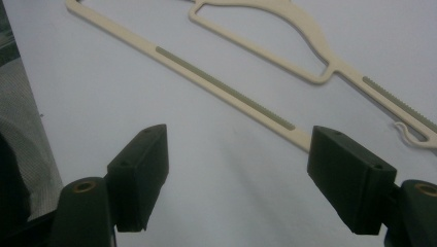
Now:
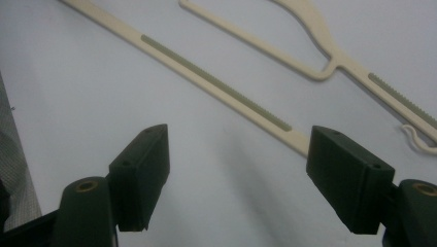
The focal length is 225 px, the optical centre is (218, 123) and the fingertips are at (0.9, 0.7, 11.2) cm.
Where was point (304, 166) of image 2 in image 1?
[305, 166]
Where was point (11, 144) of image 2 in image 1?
[32, 146]
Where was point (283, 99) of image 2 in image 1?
[286, 101]
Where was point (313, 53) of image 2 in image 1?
[312, 59]
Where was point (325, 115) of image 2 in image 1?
[324, 115]
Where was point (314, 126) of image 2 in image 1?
[315, 126]
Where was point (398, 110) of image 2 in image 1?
[390, 109]
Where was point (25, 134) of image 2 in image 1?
[50, 136]
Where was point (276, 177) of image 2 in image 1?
[283, 172]
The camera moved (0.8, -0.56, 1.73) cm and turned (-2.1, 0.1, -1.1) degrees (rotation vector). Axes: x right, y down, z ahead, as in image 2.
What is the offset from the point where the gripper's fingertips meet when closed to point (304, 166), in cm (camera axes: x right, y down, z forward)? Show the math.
Same point in image 1: (305, 166)
Lens distortion: small
Corrected for the turn = (305, 166) rotated by (2.1, -0.1, 1.1) degrees = (303, 159)
Shift in y = 159 - 166 = -7 px, too small to triangulate
Depth by eye: about 15.6 cm
Right of the camera = (x - centre x) * depth / focal length = (304 - 218) * 15.6 / 225 = 6.0 cm
Down from the camera = (y - centre y) * depth / focal length = (166 - 123) * 15.6 / 225 = 3.0 cm
Offset = (right, down, depth) - fingertips = (6.0, 3.0, 15.6) - (0.9, 0.7, 11.2) = (5.1, 2.3, 4.4) cm
Is that point where the fingertips would close? no
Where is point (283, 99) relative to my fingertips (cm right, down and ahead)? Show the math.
Same point in image 1: (286, 101)
Lens distortion: small
Corrected for the turn = (286, 101) rotated by (2.1, -0.1, 1.1) degrees = (286, 94)
Shift in y = 94 - 99 = -5 px, too small to triangulate
Depth by eye: about 17.4 cm
Right of the camera = (x - centre x) * depth / focal length = (283 - 218) * 17.4 / 225 = 5.0 cm
Down from the camera = (y - centre y) * depth / focal length = (99 - 123) * 17.4 / 225 = -1.9 cm
Offset = (right, down, depth) - fingertips = (5.0, -1.9, 17.4) - (0.9, 0.7, 11.2) = (4.1, -2.6, 6.2) cm
Is that point where the fingertips would close? no
